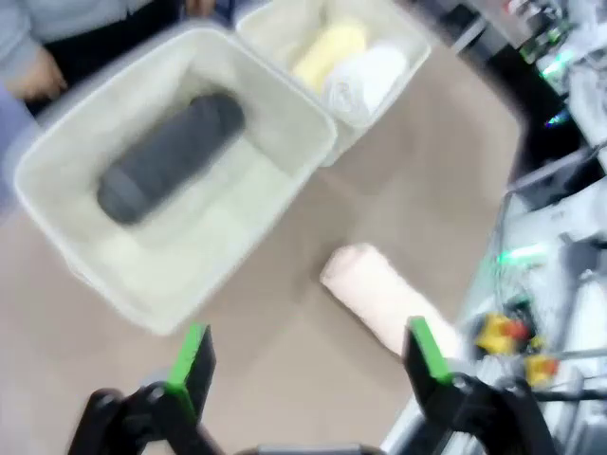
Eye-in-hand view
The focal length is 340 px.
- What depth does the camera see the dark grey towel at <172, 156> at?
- about 35.7 cm
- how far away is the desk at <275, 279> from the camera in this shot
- about 43.0 cm
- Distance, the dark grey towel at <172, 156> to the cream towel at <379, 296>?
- about 29.2 cm
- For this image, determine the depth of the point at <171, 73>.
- about 36.4 cm
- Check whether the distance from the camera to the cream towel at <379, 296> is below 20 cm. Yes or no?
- no
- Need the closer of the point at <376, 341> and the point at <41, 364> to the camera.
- the point at <41, 364>
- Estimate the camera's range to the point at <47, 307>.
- about 32.1 cm
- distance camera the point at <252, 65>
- about 36.1 cm
